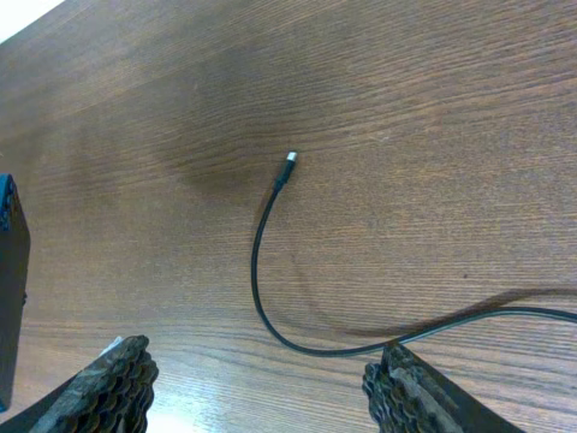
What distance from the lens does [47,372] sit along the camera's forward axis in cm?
45.4

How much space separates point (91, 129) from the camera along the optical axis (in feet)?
1.42

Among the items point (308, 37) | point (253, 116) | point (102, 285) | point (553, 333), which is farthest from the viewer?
point (102, 285)

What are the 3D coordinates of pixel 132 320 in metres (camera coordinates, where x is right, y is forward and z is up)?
(-0.157, 0.384, -0.105)

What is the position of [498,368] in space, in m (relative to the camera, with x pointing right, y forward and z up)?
(0.121, 0.231, -0.088)

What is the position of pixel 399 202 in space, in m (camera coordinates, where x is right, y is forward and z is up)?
(0.073, 0.262, 0.009)

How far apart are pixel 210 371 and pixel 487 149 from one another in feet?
0.89

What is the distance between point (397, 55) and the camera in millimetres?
267

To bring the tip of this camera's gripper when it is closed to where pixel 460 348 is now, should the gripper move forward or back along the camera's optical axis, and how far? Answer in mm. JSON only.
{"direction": "forward", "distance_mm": 146}

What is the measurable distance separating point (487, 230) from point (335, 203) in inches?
3.83

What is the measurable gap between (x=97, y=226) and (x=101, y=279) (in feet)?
0.19

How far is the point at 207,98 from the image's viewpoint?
1.141 feet

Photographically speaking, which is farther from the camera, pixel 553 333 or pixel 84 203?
pixel 84 203

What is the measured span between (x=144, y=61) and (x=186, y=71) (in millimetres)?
65

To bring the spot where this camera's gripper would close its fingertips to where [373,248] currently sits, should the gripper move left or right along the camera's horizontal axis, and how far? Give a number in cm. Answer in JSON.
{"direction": "right", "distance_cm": 6.3}

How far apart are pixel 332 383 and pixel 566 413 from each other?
13.4 centimetres

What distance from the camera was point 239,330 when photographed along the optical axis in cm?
32.0

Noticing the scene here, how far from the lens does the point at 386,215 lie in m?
0.27

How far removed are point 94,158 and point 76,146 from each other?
0.132 ft

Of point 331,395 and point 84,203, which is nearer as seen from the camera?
point 331,395

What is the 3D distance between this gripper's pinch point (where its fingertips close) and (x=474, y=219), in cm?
18.9

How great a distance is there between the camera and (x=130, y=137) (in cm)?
39.8

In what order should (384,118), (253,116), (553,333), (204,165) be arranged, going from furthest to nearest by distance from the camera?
(204,165) → (253,116) → (384,118) → (553,333)

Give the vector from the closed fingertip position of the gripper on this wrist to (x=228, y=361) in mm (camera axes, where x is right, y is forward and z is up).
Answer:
(-44, 229, -87)

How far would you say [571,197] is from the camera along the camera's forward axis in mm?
218

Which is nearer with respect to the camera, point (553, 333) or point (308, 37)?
point (553, 333)

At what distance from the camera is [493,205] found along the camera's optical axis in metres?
0.24
